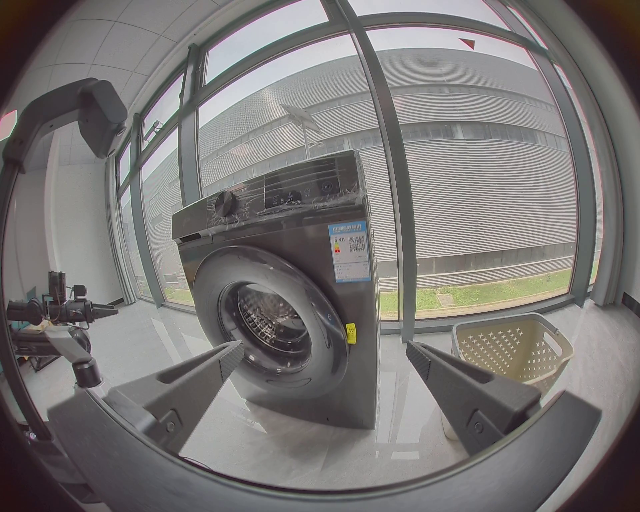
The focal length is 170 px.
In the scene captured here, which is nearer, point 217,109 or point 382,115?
point 382,115

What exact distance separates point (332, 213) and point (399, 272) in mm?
693

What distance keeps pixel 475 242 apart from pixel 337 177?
91.6 cm

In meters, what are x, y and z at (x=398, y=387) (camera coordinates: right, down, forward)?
(0.336, 0.565, 0.590)

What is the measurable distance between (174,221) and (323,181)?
50.2 cm

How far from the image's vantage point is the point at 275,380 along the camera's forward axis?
48.4 centimetres

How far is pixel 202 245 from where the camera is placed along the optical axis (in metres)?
0.418

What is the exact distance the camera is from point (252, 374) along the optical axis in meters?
0.514

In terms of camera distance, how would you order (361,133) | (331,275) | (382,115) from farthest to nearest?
(361,133) > (382,115) > (331,275)

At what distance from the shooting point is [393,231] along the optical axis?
0.864 meters

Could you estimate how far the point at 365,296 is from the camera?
31.7cm

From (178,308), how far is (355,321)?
232.3 centimetres

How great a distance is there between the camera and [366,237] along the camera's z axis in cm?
29.2

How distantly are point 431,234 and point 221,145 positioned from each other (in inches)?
60.41

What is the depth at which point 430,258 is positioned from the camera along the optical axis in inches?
32.70

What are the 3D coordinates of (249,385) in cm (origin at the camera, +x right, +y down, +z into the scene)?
(-27.1, 49.9, 54.5)

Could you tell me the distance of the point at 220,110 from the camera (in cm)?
100.8

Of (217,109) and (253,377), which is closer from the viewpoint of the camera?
(253,377)

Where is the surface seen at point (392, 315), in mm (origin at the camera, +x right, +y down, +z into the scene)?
(439, 359, 969)

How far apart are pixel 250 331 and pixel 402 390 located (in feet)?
2.161

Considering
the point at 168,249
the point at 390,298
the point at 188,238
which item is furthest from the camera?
the point at 168,249

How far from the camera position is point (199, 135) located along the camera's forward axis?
1118mm
